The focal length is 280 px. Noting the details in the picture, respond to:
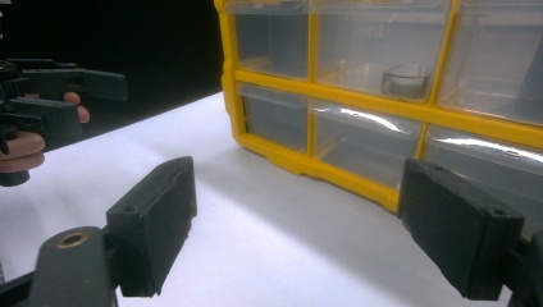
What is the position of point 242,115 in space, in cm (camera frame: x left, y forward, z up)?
(4.0, 40.6, 5.7)

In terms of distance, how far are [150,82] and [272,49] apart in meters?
0.334

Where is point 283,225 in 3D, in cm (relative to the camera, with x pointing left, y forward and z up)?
(-1.4, 28.8, -7.4)

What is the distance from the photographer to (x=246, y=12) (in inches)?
12.12

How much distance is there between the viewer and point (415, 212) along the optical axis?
0.087m

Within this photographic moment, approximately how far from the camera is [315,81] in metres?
0.297

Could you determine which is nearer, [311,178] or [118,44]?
[311,178]

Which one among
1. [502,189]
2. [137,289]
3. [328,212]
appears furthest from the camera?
[328,212]

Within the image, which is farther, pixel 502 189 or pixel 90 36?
pixel 90 36

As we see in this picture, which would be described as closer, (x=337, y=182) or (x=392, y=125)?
(x=392, y=125)

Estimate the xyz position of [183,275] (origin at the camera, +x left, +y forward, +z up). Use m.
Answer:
(0.076, 0.244, -0.107)

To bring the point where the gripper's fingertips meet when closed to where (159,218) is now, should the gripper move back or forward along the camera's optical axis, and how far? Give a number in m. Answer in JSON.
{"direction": "back", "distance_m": 0.042}

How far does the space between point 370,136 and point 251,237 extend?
158 millimetres

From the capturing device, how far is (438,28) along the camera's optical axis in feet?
0.671

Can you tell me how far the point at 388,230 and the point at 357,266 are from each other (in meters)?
0.056

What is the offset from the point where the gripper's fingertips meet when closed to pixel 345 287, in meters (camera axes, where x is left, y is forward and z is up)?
(-0.052, 0.113, -0.100)

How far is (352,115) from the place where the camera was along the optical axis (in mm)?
273

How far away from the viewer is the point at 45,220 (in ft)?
1.042

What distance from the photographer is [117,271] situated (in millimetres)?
66

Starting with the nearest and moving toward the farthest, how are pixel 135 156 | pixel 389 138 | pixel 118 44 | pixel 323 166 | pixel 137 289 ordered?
1. pixel 137 289
2. pixel 389 138
3. pixel 323 166
4. pixel 135 156
5. pixel 118 44

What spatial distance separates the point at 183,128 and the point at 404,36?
393 mm

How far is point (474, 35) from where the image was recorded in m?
0.191

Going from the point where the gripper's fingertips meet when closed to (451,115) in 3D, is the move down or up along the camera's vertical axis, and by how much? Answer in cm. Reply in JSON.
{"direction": "up", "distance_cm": 3.9}

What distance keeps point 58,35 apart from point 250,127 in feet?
1.108

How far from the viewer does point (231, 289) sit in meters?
0.229

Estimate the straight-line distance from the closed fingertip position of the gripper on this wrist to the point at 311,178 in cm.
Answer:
24.7

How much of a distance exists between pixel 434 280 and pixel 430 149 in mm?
110
